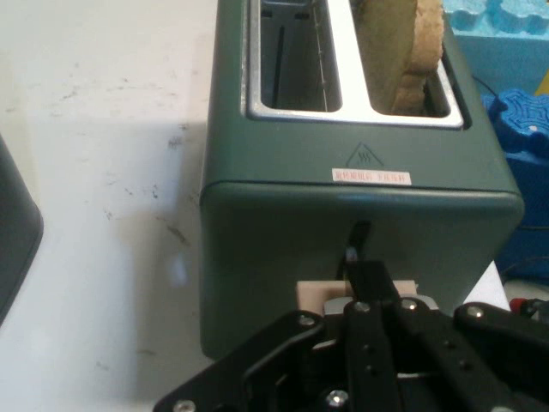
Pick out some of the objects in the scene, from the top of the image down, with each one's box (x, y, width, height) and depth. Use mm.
1. bread slice: [355, 0, 88, 115]; 251 mm
2. blue foam block: [443, 0, 106, 94]; 1052 mm
3. green toaster: [200, 0, 323, 358]; 199 mm
4. blue foam block: [483, 89, 66, 192]; 818 mm

